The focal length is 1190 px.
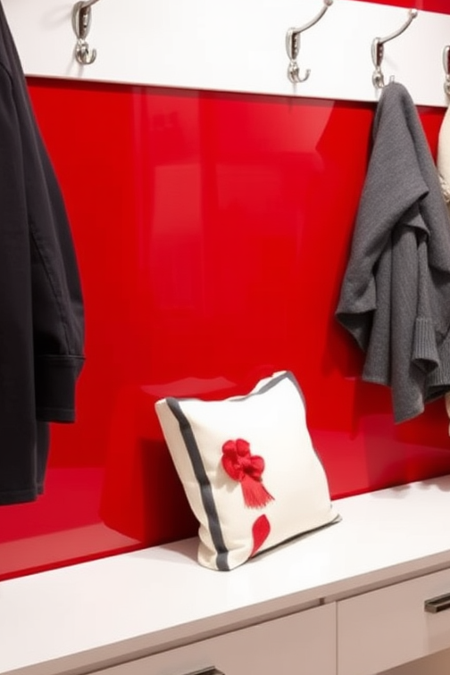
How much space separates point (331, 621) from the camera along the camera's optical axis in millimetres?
2474

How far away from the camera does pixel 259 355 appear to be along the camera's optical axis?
2.92m

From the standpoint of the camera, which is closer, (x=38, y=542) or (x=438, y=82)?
(x=38, y=542)

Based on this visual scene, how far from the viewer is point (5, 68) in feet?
7.23

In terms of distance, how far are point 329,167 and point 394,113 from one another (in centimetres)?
22

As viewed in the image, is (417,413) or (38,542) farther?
(417,413)

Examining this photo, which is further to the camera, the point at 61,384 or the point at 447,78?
the point at 447,78

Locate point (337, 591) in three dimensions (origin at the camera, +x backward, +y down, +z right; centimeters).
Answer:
(-247, 52, 23)

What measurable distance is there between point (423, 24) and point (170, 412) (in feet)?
4.44

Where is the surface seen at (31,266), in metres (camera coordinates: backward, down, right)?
(-2.21, -0.13, -0.36)

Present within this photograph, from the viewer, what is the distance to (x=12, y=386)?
2143mm

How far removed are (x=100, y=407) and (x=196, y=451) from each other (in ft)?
0.78

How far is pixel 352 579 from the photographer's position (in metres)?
2.49

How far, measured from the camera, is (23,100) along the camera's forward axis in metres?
2.24

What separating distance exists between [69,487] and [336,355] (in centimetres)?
85

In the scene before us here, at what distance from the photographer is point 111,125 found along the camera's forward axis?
2.58 meters

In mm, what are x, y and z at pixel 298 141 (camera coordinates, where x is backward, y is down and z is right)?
(-2951, -490, 184)

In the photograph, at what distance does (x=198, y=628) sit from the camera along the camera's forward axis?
2264 millimetres

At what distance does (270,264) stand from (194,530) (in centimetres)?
66

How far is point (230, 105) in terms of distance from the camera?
279 centimetres

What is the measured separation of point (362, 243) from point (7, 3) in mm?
1097
